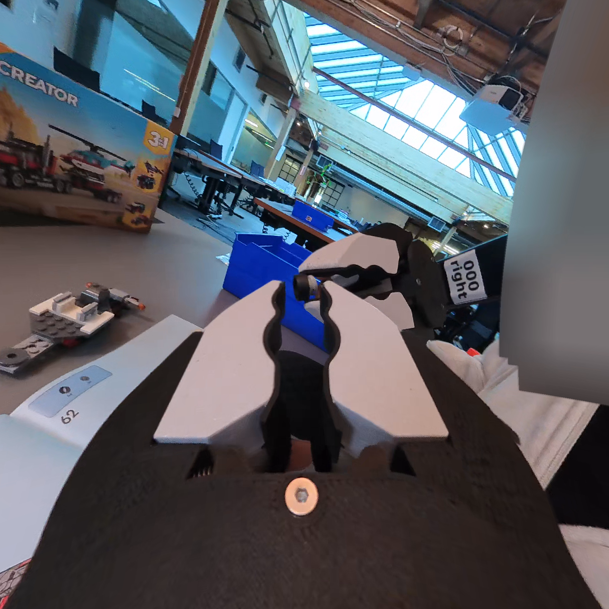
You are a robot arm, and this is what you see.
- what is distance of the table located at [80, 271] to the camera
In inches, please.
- 13.5 in
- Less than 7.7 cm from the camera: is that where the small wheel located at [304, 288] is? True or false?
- False
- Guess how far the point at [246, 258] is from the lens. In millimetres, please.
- 457 mm
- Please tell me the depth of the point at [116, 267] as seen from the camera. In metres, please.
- 0.389 m
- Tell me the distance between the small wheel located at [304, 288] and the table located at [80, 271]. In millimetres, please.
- 341 mm
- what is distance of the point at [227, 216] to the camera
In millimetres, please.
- 4819 mm
